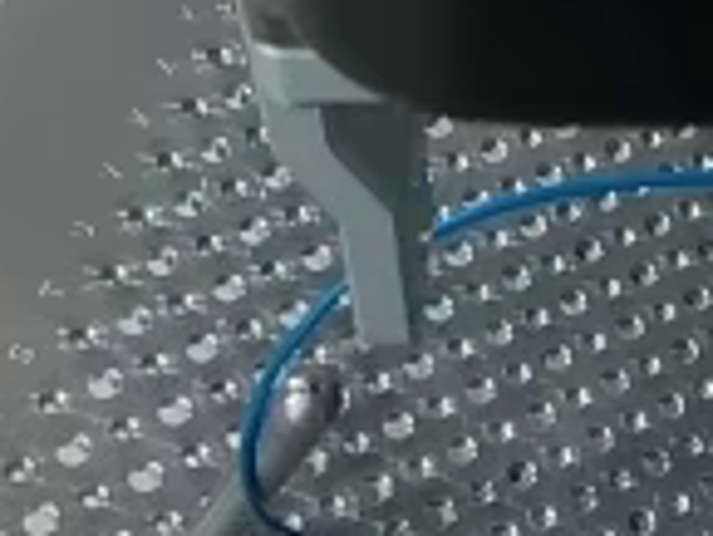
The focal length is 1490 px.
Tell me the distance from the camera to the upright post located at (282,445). 11.1 inches
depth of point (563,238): 18.7 inches
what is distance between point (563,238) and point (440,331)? 2.2 inches
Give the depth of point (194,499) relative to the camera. 16.4 inches
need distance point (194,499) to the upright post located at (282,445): 5.6 inches
